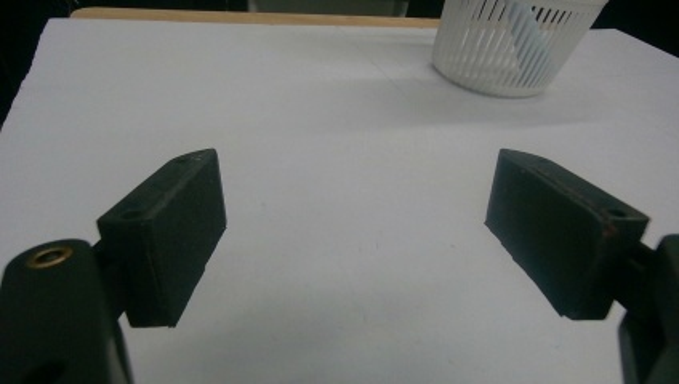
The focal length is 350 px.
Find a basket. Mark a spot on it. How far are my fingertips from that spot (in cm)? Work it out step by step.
Where the fingertips would meet: pixel (355, 177), depth: about 10.8 cm
Basket: pixel (511, 48), depth: about 29.8 cm
Ahead = object depth - fingertip depth = 29.8 - 10.8 = 19.0 cm
Right of the fingertips: about 14.3 cm
Down from the fingertips: about -12.0 cm
Total distance = sqrt(ahead^2 + right^2 + down^2) = sqrt(19.0^2 + 14.3^2 + (-12.0)^2) = 26.6 cm
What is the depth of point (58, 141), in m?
0.20
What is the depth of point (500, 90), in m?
0.33
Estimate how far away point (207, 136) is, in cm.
22.0
